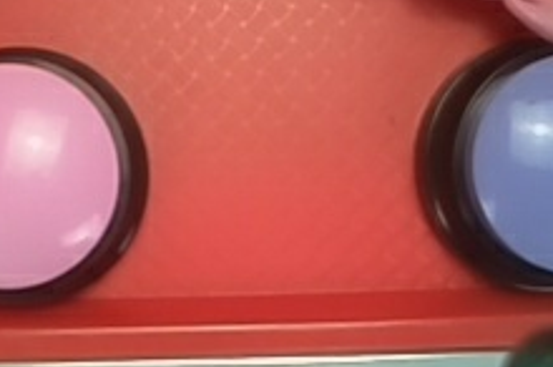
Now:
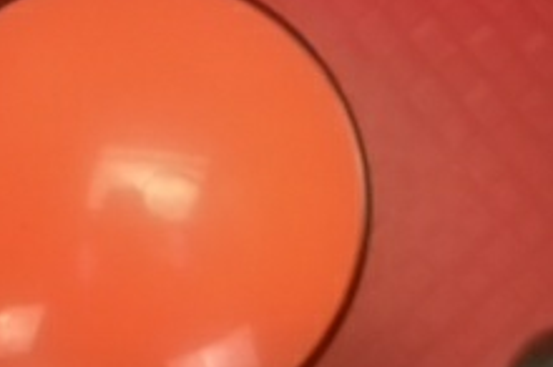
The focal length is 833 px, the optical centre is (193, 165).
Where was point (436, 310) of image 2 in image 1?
out of view
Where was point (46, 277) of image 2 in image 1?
out of view
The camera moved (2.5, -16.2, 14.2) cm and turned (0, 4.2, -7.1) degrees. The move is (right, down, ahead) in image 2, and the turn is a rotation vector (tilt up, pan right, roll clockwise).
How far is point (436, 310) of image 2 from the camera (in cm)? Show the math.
Same point in image 1: out of view, so can't triangulate
Depth ≈ 16.2 cm
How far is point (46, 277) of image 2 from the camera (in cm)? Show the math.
Same point in image 1: out of view, so can't triangulate
Depth ≈ 12.2 cm
